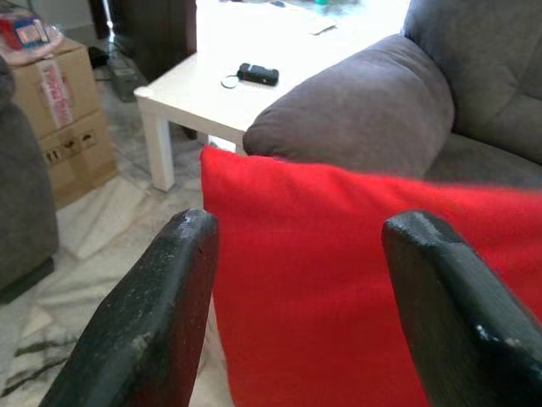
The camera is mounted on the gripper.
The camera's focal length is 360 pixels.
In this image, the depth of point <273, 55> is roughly 1138 millimetres.
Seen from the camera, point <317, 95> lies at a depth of 547 millimetres.
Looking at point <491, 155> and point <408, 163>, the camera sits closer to point <408, 163>.
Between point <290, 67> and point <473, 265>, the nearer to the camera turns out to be point <473, 265>.
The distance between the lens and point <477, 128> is 802 millimetres.
